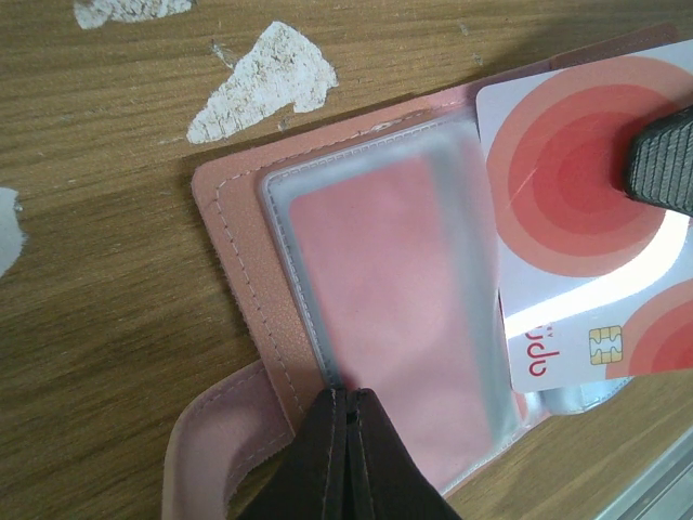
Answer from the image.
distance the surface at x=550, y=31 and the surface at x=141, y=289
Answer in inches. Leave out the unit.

5.0

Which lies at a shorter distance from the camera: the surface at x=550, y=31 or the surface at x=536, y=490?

surface at x=550, y=31

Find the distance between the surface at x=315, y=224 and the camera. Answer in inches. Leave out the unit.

3.5

